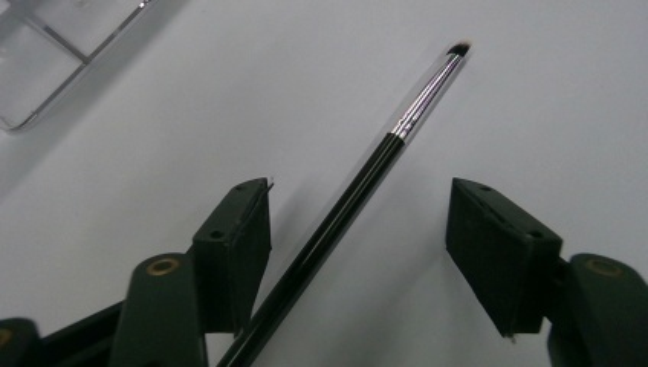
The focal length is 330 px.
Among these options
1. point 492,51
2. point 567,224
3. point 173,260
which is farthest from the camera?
point 492,51

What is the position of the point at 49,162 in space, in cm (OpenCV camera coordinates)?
(-11.0, -0.8, 13.1)

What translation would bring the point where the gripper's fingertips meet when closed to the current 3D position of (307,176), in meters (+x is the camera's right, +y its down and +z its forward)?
(-0.016, -0.009, 0.008)

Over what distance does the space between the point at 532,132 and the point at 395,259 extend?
68 mm

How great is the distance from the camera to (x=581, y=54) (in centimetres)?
12.5

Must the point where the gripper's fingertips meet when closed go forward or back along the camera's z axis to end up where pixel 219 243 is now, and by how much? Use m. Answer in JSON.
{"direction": "back", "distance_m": 0.047}

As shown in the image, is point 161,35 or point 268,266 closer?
point 268,266

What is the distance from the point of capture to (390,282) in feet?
0.35

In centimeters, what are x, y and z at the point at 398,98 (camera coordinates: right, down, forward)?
(2.9, -3.2, 12.6)

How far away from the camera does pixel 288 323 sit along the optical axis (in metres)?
0.11

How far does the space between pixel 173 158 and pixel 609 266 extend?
0.13m

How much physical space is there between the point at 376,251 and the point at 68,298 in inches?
4.28

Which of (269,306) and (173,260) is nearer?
(173,260)

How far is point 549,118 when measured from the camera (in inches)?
4.69

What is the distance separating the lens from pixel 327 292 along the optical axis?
10.8 centimetres

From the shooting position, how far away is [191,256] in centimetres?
6.7

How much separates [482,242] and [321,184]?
0.191 feet

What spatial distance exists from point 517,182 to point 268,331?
0.319 ft

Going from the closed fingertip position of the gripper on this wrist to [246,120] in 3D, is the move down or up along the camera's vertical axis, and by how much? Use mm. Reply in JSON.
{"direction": "up", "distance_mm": 31}

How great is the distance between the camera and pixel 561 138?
0.12 metres

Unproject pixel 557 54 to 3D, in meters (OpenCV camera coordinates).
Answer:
(0.090, -0.049, 0.126)

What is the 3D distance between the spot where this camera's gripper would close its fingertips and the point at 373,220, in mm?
9

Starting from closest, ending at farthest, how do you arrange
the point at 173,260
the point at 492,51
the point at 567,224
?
1. the point at 173,260
2. the point at 567,224
3. the point at 492,51

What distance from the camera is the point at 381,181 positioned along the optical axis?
118 millimetres

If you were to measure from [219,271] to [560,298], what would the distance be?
6.6 cm

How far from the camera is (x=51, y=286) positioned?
117mm
